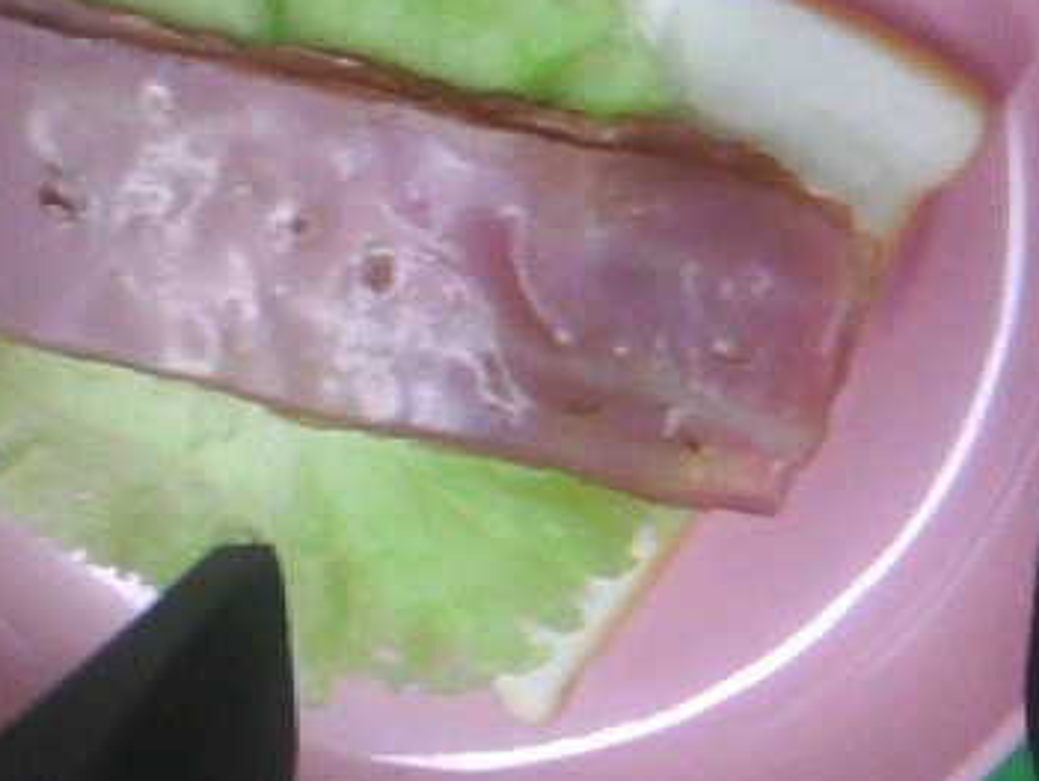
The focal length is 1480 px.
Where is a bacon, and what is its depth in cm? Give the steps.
Position in the image: (330, 239)
Edges: (286, 412), (368, 62)
Size in pixels = √((368 - 286)² + (412 - 62)²) = 359 px
Actual size ≈ 4.8 cm
Distance = focal length · actual size / size in pixels = 1480 · 4.8 / 359 = 19.8 cm
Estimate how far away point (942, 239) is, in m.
0.205
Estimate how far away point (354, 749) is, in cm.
23.0
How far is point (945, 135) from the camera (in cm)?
18.4
